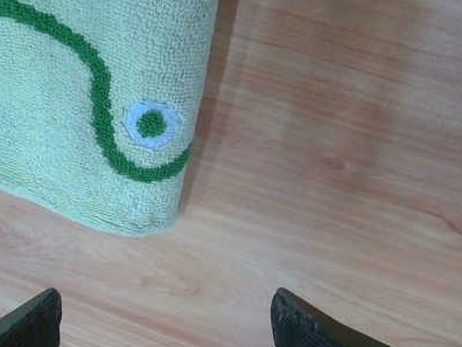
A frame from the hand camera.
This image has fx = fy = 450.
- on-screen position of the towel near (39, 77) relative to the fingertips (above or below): above
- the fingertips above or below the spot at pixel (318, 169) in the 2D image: below
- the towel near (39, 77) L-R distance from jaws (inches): left by 2
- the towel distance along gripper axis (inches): 3
